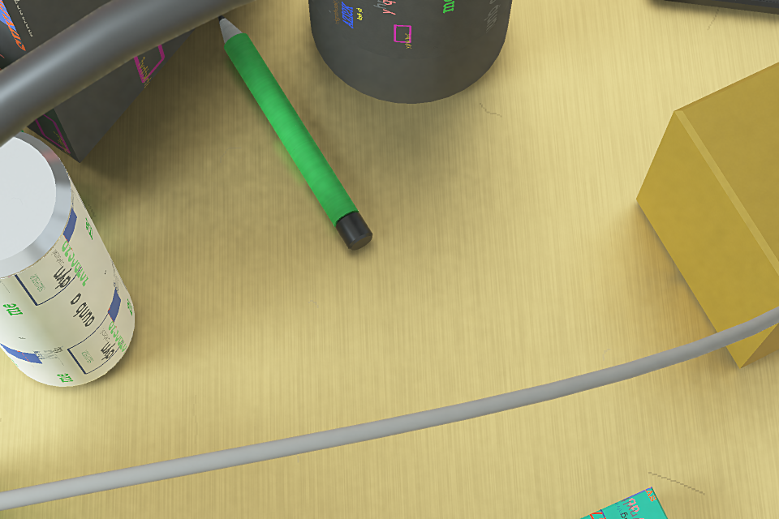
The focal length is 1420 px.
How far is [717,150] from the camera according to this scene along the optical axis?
1.679 feet

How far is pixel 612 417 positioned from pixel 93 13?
362 mm

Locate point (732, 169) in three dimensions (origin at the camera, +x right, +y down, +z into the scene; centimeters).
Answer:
(12.3, -3.2, 50.9)

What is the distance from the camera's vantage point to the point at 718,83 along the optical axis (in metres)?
0.619

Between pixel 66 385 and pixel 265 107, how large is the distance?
0.468 feet

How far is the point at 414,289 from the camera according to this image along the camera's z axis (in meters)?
0.584

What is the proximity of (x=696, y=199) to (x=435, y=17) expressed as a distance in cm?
12.1

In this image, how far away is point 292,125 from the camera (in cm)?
59.7

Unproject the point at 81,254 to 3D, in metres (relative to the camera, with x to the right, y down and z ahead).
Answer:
(-0.104, -0.002, 0.478)

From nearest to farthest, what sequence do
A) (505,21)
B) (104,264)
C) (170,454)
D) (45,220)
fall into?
(45,220), (104,264), (170,454), (505,21)

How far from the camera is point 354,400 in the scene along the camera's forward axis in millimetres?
568

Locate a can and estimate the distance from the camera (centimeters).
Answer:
[55,274], 46.6 centimeters

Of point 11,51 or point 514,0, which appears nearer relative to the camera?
point 11,51

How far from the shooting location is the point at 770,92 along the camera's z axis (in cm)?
52.0

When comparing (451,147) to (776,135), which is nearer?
(776,135)

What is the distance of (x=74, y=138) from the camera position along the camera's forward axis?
58.4 centimetres

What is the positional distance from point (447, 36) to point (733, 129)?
12.0 cm

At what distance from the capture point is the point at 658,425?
1.853 ft
